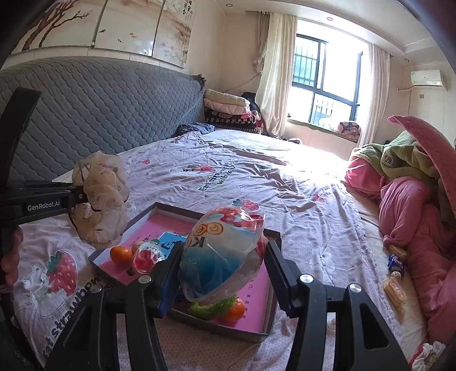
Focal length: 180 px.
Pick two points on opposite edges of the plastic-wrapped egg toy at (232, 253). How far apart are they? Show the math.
True size ≈ 4.6 cm
Opposite edges: (184, 246), (262, 258)
Size in pixels = √((262 - 184)² + (258 - 246)²) = 79 px
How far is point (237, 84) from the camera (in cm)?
233.1
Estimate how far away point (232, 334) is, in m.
0.172
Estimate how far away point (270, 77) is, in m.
2.060
